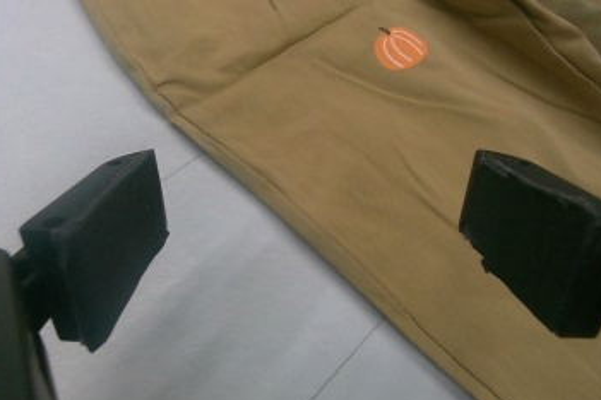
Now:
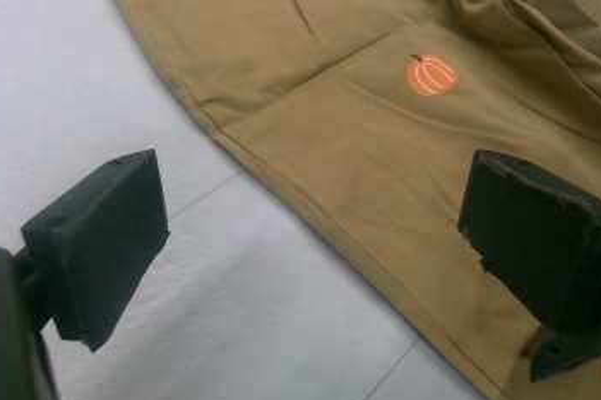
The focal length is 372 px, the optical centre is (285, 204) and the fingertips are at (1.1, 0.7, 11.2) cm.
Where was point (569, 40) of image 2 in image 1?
[541, 6]
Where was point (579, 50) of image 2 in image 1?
[552, 16]
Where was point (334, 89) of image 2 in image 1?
[299, 66]
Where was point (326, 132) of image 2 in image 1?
[289, 111]
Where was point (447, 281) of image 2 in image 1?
[413, 261]
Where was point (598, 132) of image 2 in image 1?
[573, 102]
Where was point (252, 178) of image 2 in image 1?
[211, 161]
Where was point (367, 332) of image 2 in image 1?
[334, 319]
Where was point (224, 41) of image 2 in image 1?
[182, 20]
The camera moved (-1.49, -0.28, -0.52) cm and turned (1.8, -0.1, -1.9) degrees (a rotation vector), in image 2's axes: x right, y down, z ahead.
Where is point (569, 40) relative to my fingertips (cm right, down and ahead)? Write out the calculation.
In image 1: (541, 6)
Lens distortion: small
Without the rotation = (541, 6) rotated by (-1.8, 0.1, 1.9) degrees = (544, 29)
Shift in x = 544 - 569 = -25 px
Pixels from centre = 544 - 285 = 259 px
Depth = (focal length · move right - pixels from centre · move ahead) / shift = (372 · (-1.49) - 259 · (-0.52)) / (-25) = (-554.28 - (-134.68)) / (-25) = -419.6 / (-25) = 16.8 cm
Right of the camera ≈ 13.0 cm
Down from the camera ≈ -7.5 cm
Offset = (right, down, depth) - fingertips = (13.0, -7.5, 16.8) - (1.1, 0.7, 11.2) = (11.9, -8.2, 5.6) cm
Between the fingers? no
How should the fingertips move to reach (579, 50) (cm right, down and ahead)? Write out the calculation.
In image 1: (552, 16)
Lens distortion: small
Without the rotation = (552, 16) rotated by (-1.8, 0.1, 1.9) degrees = (555, 39)
Shift in x = 555 - 579 = -24 px
Pixels from centre = 555 - 285 = 270 px
Depth = (focal length · move right - pixels from centre · move ahead) / shift = (372 · (-1.49) - 270 · (-0.52)) / (-24) = (-554.28 - (-140.4)) / (-24) = -413.88 / (-24) = 17.2 cm
Right of the camera = (x - centre x) · depth / focal length = (579 - 285) · 17.2 / 372 = 13.6 cm
Down from the camera = (y - centre y) · depth / focal length = (50 - 204) · 17.2 / 372 = -7.1 cm
Offset = (right, down, depth) - fingertips = (13.6, -7.1, 17.2) - (1.1, 0.7, 11.2) = (12.5, -7.8, 6.0) cm
Between the fingers? no
